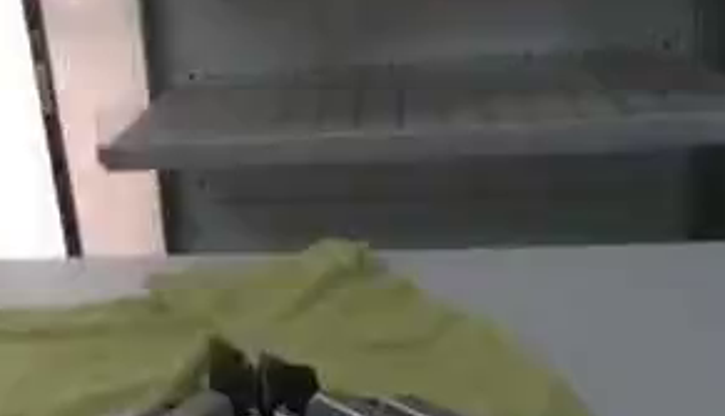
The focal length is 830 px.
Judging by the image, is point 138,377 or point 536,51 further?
point 536,51

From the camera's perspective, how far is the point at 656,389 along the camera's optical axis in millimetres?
409

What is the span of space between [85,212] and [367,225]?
2.136 ft

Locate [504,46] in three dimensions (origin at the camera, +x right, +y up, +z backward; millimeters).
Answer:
(230, 271, -1428)

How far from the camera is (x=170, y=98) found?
53.56 inches

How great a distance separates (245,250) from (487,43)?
1.853ft

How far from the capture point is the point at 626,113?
111.1 centimetres

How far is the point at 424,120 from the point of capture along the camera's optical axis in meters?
1.139

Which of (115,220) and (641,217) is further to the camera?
(115,220)

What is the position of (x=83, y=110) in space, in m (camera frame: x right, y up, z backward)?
(-0.610, 0.212, -1.735)

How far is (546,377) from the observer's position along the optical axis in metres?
0.406

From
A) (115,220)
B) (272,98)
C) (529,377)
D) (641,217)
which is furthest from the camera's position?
(115,220)

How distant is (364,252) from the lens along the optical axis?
557 mm

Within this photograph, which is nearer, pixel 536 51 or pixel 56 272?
pixel 56 272

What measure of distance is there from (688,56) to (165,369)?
116.2 centimetres

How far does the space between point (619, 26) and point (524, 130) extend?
16.97 inches

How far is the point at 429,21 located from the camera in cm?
141.4

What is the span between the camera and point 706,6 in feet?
4.531

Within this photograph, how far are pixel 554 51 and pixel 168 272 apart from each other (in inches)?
40.47

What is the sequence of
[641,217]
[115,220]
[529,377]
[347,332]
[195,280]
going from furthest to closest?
1. [115,220]
2. [641,217]
3. [195,280]
4. [347,332]
5. [529,377]

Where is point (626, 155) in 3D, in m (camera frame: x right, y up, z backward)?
(0.427, 0.086, -1.438)

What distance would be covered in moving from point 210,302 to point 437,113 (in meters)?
0.714

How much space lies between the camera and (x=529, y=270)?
538 millimetres
